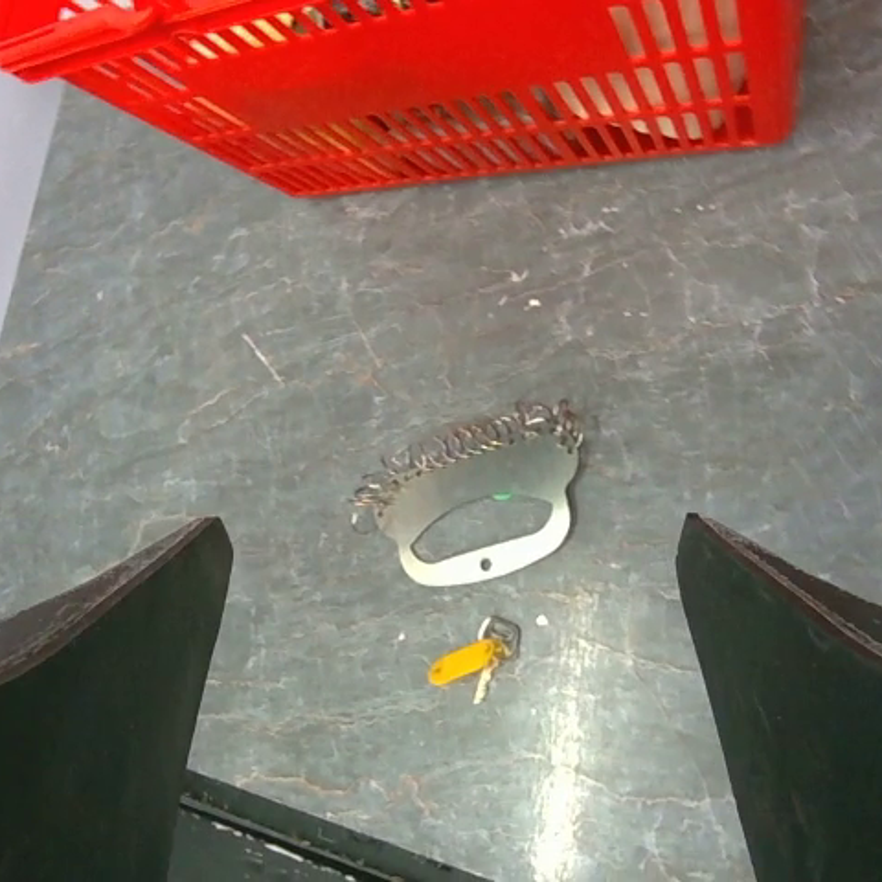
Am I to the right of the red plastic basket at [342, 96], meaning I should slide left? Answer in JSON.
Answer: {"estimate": true}
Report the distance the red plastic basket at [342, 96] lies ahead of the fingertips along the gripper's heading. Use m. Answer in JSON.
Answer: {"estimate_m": 0.363}
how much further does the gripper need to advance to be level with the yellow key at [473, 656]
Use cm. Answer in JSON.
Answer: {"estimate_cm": 12.1}
